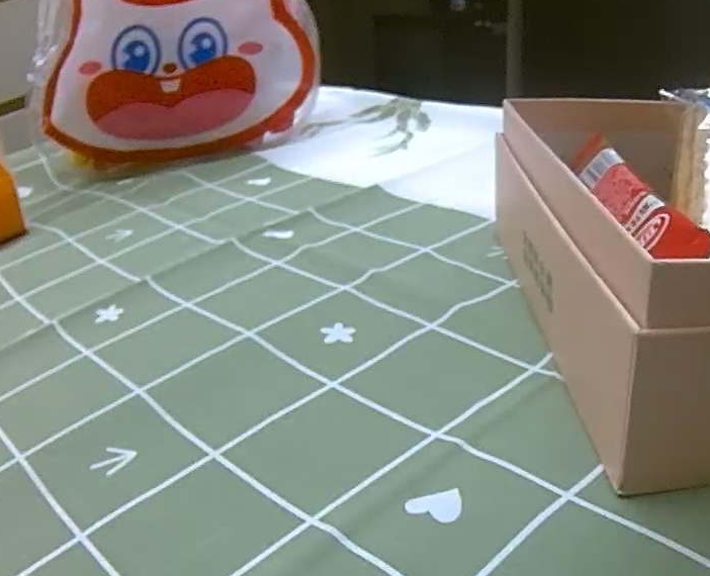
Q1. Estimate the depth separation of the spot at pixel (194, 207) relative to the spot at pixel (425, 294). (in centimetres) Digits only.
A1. 13.5

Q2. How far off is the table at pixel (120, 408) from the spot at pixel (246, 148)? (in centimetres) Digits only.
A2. 32.5

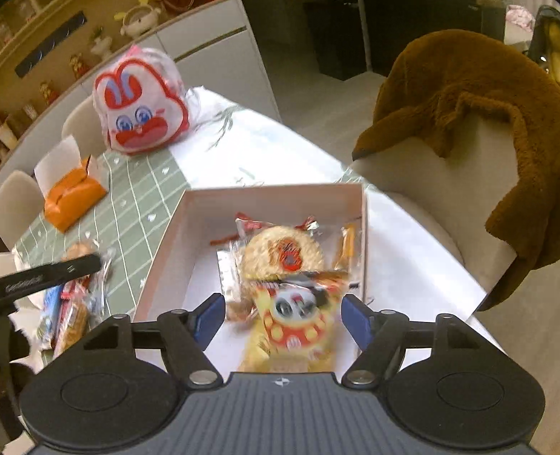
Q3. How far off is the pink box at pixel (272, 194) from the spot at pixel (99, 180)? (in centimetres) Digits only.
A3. 40.9

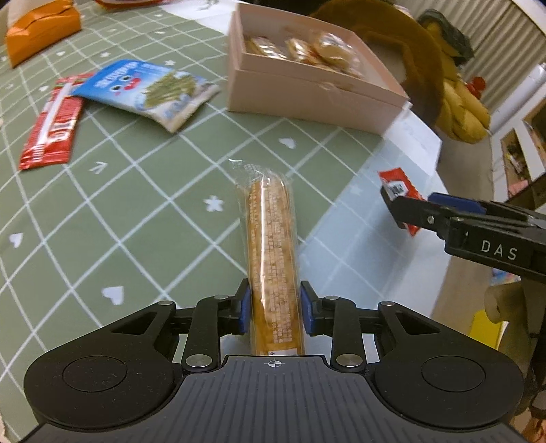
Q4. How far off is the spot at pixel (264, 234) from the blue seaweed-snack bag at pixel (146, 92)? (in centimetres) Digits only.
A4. 18.1

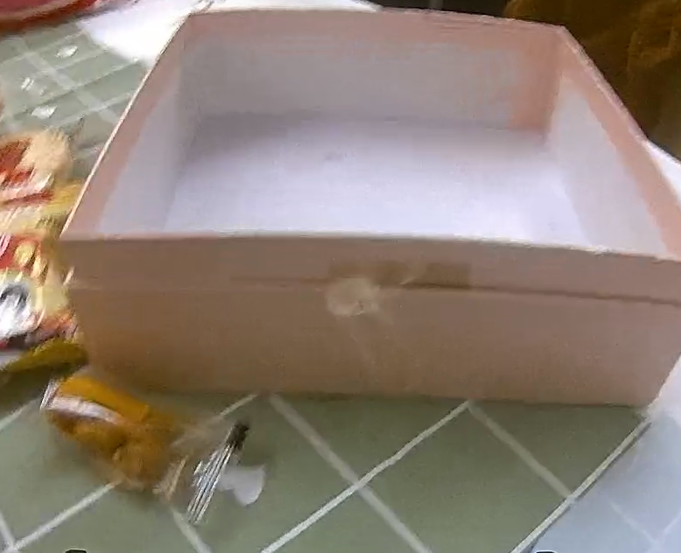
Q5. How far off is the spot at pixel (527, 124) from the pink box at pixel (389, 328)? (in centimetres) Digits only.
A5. 20.7

